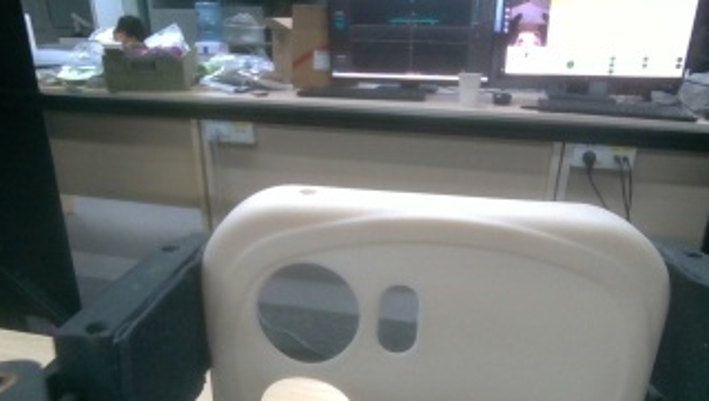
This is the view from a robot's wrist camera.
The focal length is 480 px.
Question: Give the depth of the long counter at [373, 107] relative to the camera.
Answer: The camera sees the long counter at [373, 107] at a depth of 1098 millimetres.

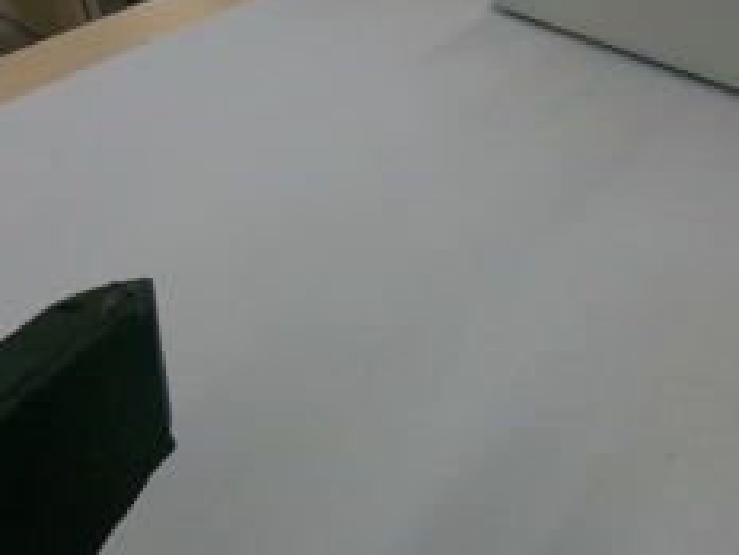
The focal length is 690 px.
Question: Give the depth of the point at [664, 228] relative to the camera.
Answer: The camera sees the point at [664, 228] at a depth of 275 millimetres.

